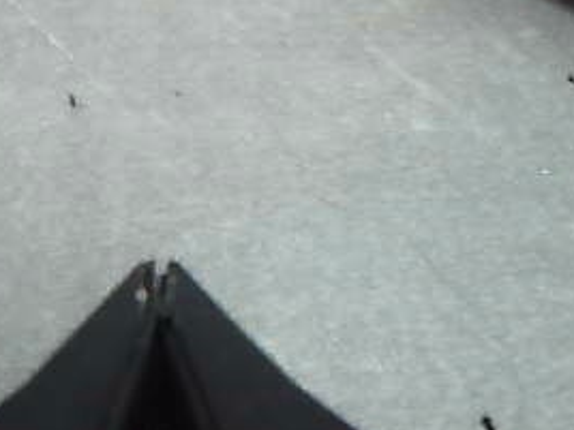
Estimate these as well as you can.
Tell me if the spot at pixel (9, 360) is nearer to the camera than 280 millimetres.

Yes.

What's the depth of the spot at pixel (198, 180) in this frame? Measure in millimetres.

241 millimetres.

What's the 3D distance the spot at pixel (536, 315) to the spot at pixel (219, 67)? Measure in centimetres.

10 centimetres.

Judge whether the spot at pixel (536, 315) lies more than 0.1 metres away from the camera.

Yes.

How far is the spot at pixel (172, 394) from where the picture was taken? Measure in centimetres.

11 centimetres.

